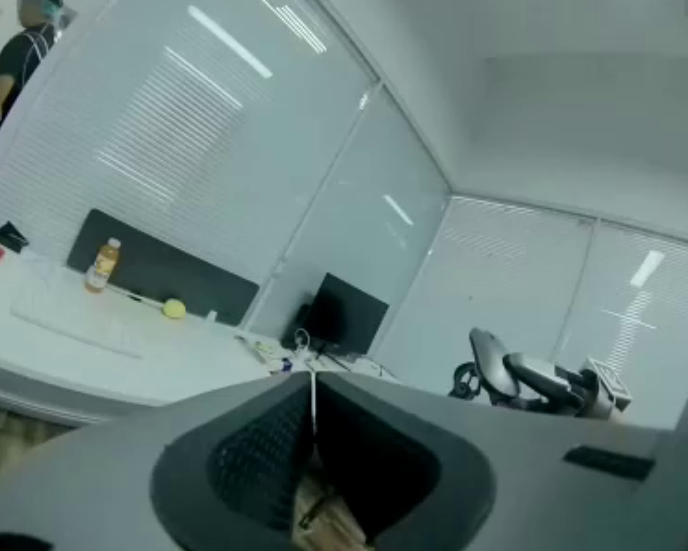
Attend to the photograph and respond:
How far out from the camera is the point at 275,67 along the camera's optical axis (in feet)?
3.340

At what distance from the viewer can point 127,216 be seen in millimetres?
833

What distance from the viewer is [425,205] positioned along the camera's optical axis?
84.92 inches

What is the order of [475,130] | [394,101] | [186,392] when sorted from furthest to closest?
[475,130], [394,101], [186,392]

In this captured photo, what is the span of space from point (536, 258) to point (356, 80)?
5.789ft

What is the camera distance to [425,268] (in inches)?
93.15

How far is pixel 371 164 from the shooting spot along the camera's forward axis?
5.286 ft

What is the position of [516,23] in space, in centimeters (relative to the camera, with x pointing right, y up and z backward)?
(160.0, 213.3, -168.9)

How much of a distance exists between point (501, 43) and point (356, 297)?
272.8cm

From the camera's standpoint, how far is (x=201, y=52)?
79.2 cm

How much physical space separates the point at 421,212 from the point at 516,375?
6.576 feet

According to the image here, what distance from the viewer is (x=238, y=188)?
1105 millimetres

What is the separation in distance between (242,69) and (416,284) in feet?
6.556

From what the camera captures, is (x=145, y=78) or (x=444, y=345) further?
(x=444, y=345)

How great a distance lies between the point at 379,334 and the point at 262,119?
1.794 meters

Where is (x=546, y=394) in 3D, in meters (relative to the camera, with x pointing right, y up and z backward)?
(0.230, -0.140, -0.282)

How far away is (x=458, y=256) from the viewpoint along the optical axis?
7.369 feet

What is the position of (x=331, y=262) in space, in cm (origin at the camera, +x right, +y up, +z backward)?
(-7.5, 7.5, -163.7)

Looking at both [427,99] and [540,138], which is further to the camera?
[540,138]

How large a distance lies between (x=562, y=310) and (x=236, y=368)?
6.654 feet

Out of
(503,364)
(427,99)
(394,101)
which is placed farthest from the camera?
(427,99)

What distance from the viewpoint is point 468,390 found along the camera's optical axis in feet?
4.507

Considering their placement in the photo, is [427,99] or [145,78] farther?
[427,99]
